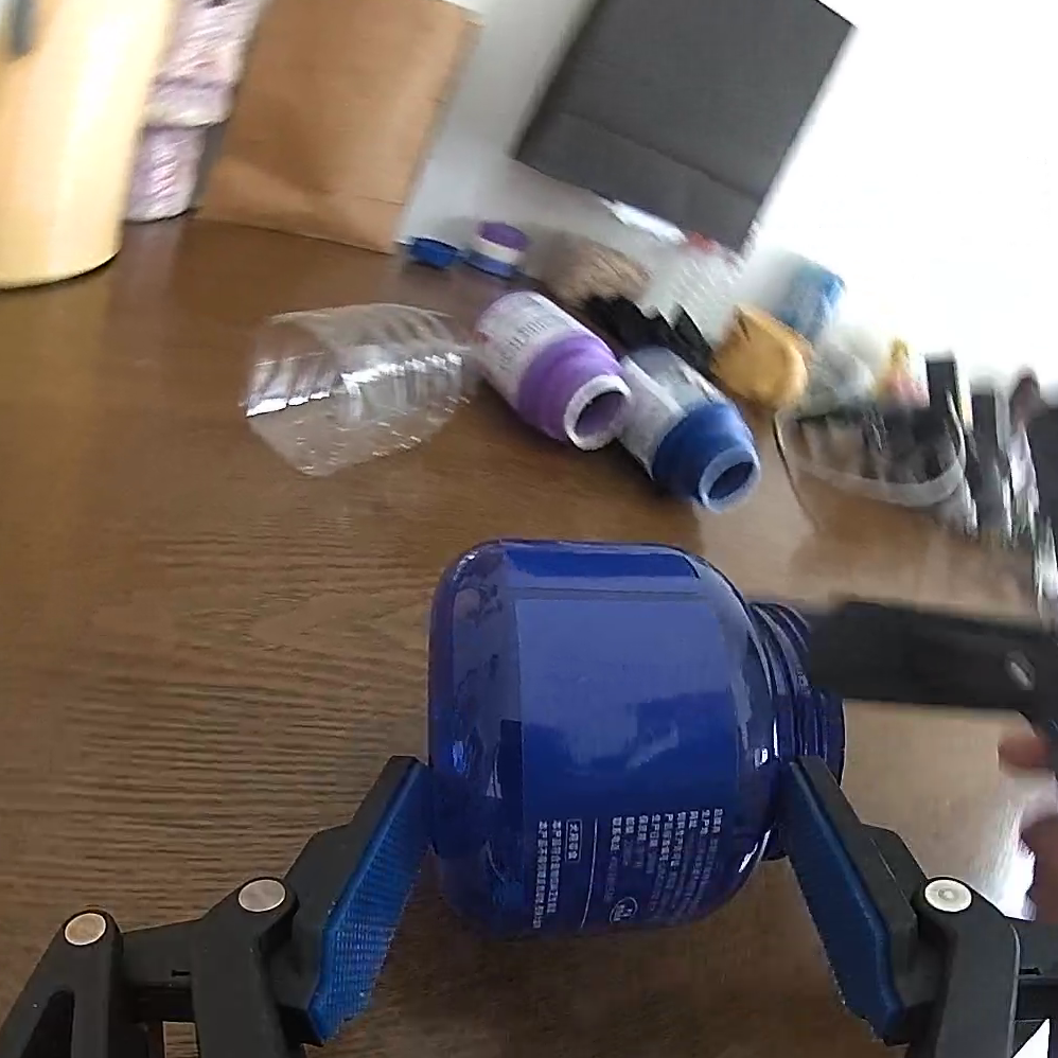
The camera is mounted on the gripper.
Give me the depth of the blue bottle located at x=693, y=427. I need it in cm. Somewhere near 33.3 cm.
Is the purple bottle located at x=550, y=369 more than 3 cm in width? yes
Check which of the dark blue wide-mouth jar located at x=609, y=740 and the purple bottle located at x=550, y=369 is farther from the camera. That would be the purple bottle.
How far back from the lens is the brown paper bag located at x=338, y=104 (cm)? Maybe 42.7 cm.
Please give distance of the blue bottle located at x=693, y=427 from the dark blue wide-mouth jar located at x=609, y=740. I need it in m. Estimated: 0.257 m.
